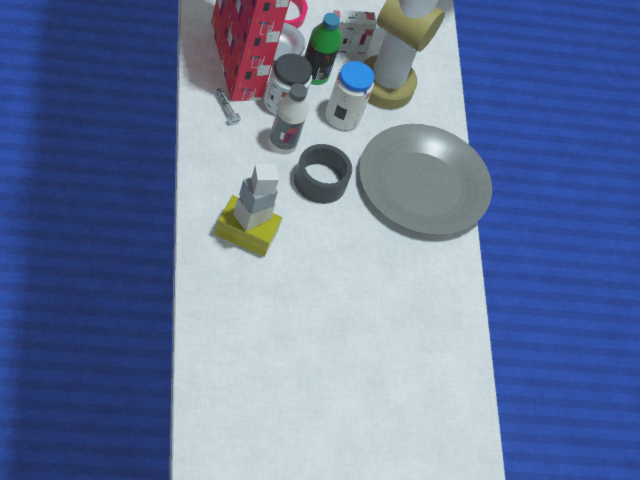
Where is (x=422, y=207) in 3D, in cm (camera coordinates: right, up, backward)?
(18.1, 5.7, -287.7)

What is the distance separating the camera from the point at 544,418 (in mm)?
3757

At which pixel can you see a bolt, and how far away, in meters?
[228, 108], 2.896 meters

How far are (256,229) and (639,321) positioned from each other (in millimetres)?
1543

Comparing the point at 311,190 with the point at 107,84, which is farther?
the point at 107,84

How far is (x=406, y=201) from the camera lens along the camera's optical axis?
2.88m

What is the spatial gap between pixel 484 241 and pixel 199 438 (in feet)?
5.32

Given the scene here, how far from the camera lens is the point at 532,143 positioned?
422.6 centimetres

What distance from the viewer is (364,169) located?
9.439 feet

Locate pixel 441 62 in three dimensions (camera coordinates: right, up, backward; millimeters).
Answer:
(230, 336, -3088)

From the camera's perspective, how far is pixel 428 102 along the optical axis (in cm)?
302.4

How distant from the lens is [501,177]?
13.579ft

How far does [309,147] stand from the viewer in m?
2.84

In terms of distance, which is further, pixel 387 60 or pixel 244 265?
pixel 387 60

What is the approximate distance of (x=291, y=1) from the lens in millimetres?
3096

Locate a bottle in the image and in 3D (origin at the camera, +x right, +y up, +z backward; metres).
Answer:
[289,121], at (-0.053, 0.204, -2.808)

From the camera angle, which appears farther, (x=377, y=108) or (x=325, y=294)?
(x=377, y=108)

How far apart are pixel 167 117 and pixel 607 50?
126.8 centimetres

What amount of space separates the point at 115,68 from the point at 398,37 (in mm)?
1382
